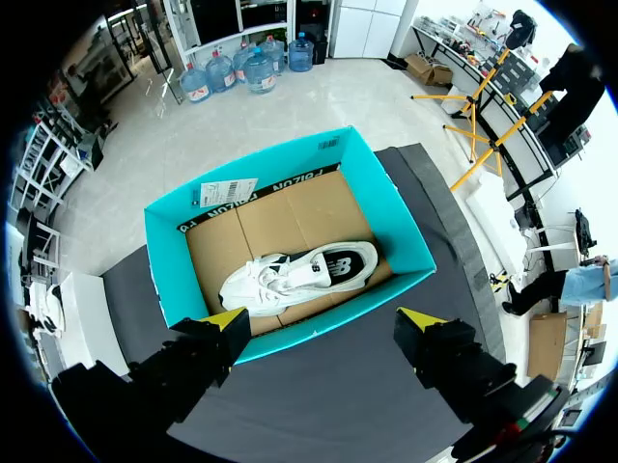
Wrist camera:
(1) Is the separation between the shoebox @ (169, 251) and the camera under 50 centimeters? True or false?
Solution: true
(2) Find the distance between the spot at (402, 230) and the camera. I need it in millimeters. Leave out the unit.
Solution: 317
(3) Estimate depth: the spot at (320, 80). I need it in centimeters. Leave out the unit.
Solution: 165.1
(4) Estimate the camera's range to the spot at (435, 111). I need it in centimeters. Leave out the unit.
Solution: 170.7
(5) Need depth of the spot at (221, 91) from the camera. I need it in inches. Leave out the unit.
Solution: 59.4
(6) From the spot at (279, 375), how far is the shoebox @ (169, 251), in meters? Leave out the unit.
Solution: 0.327
